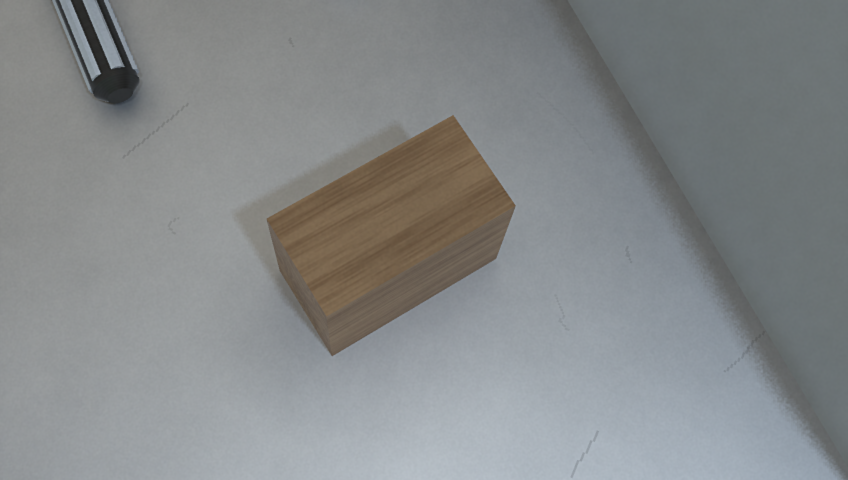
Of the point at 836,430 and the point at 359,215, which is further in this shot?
the point at 836,430

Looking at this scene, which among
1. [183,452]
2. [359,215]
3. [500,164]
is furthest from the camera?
[500,164]

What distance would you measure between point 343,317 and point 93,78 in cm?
10.3

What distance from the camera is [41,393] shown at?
0.281 meters

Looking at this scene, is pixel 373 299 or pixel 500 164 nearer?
pixel 373 299

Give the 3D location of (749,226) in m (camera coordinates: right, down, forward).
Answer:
(0.084, -0.004, 0.280)

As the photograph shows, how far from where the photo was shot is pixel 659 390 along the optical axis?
11.40 inches

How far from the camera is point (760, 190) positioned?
267 millimetres

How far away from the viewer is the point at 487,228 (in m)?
0.263

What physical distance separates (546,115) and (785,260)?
0.082m

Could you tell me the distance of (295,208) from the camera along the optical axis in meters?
0.257

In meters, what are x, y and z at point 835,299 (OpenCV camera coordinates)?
(0.097, 0.014, 0.256)

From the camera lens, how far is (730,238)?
0.293 meters

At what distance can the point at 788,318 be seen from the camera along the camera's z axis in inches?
11.08

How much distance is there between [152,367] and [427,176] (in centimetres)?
9.0

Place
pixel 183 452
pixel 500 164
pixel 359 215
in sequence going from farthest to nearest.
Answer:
1. pixel 500 164
2. pixel 183 452
3. pixel 359 215

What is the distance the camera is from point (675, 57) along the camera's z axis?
0.279 meters

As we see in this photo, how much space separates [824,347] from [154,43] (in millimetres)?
203

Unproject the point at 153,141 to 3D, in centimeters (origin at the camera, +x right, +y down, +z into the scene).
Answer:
(-7.6, -2.8, 30.5)

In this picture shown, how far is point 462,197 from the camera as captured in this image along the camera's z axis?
0.260 metres

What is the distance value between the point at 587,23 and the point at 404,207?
0.100 m

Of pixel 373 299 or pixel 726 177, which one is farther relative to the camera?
pixel 726 177
